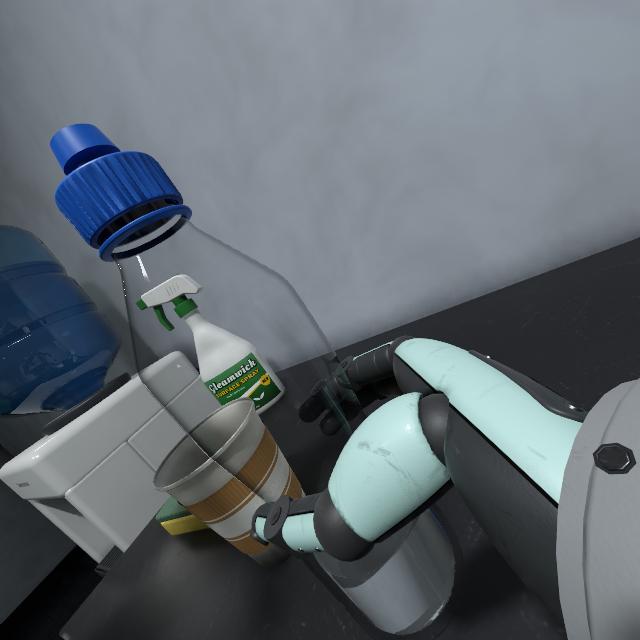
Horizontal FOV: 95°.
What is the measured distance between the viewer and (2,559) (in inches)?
77.20

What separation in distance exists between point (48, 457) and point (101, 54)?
26.14 inches

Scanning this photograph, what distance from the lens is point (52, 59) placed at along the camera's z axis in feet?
1.697

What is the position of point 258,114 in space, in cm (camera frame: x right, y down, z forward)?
(-9.1, -30.5, 43.4)

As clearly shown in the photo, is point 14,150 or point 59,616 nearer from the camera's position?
point 14,150

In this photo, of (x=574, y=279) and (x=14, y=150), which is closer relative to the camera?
(x=574, y=279)

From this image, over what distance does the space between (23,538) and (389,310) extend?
10.216 ft

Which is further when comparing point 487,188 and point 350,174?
point 350,174

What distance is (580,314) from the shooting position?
0.918 ft

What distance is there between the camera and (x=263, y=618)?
0.201 meters

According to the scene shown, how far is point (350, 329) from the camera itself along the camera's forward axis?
55.2 cm

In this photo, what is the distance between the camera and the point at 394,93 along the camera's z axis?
1.196 ft

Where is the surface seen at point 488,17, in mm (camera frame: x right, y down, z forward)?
(177, -317, 307)

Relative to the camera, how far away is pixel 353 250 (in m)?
0.478

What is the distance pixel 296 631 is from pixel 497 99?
1.698 feet

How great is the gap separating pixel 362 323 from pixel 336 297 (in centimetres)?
6.7

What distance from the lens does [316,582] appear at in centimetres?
20.2

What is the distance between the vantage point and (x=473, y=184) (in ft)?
1.241

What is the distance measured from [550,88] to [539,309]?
0.778 ft

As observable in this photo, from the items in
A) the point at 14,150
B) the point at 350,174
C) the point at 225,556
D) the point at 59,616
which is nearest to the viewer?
the point at 225,556

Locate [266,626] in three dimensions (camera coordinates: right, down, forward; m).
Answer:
(-0.036, 0.205, 0.196)

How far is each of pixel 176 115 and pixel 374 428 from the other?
60.0 cm

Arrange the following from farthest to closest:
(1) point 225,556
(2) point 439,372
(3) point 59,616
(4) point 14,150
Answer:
(3) point 59,616
(4) point 14,150
(1) point 225,556
(2) point 439,372
